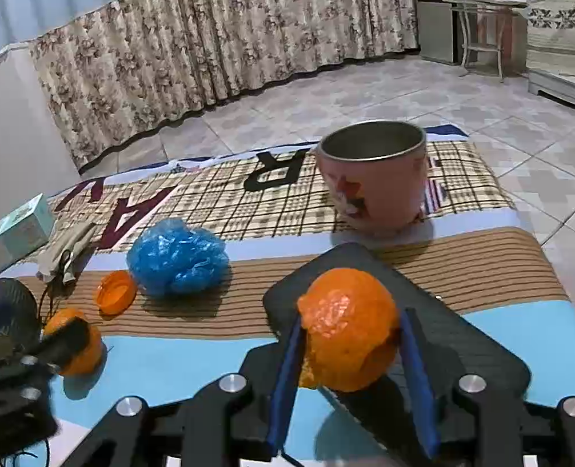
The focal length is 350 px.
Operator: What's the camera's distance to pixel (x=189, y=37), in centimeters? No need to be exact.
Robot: 195
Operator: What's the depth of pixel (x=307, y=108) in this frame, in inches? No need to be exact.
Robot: 75
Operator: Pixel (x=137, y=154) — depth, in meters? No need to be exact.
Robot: 1.99
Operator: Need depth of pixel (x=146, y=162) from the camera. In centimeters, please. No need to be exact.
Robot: 184
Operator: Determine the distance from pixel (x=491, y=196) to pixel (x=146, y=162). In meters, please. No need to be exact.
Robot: 1.89
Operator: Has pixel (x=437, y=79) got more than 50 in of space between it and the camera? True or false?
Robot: True
